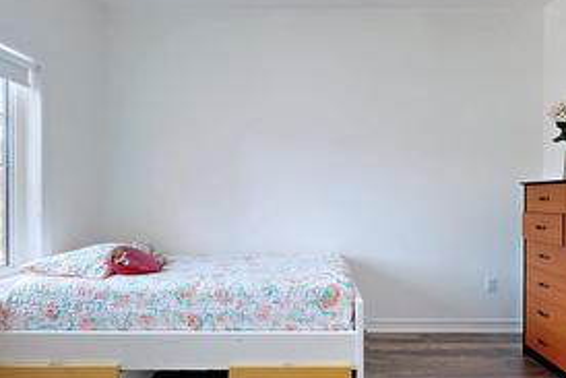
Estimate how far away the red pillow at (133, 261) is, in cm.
267.4
